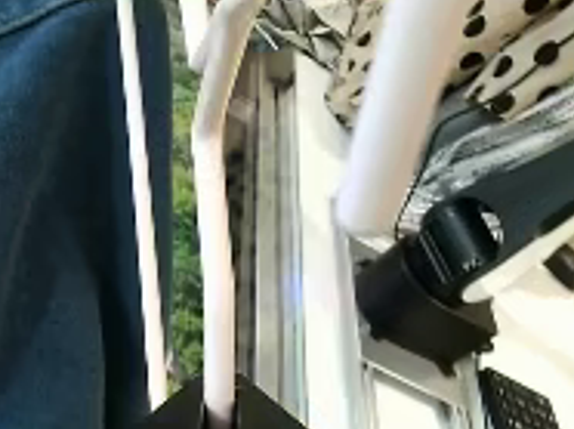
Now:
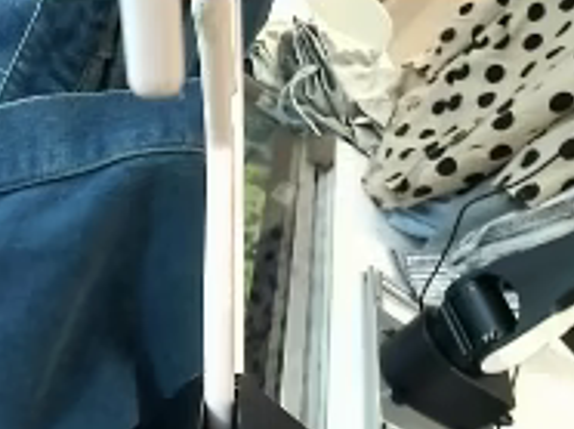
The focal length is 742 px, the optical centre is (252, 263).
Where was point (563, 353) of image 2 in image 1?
[535, 265]
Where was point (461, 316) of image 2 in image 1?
[440, 244]
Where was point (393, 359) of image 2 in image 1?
[370, 292]
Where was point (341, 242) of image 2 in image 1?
[306, 167]
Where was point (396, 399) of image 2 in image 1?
[375, 335]
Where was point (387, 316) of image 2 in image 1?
[361, 245]
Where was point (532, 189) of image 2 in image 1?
[507, 101]
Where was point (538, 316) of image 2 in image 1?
[521, 241]
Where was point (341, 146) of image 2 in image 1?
[300, 60]
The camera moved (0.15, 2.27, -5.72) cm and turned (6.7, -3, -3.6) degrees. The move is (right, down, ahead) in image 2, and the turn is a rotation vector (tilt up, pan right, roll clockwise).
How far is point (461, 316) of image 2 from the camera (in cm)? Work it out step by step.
Same point in image 1: (440, 244)
Lens distortion: small
Corrected for the turn = (440, 244) rotated by (-6.7, 3, 3.6) degrees = (481, 345)
Parallax in y = 345 - 316 = 29 px
Pixels from centre = 345 - 263 = 82 px
Depth = (focal length * move down - pixels from centre * move ahead) / parallax = (742 * 2.27 - 82 * (-5.72)) / 29 = (1684.34 - (-469.04)) / 29 = 2153.38 / 29 = 74.3 cm
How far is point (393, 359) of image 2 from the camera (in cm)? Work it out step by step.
Same point in image 1: (370, 292)
Lens distortion: small
Corrected for the turn = (370, 292) rotated by (-6.7, 3, 3.6) degrees = (407, 389)
Parallax in y = 389 - 359 = 30 px
Pixels from centre = 389 - 263 = 126 px
Depth = (focal length * move down - pixels from centre * move ahead) / parallax = (742 * 2.27 - 126 * (-5.72)) / 30 = (1684.34 - (-720.72)) / 30 = 2405.06 / 30 = 80.2 cm
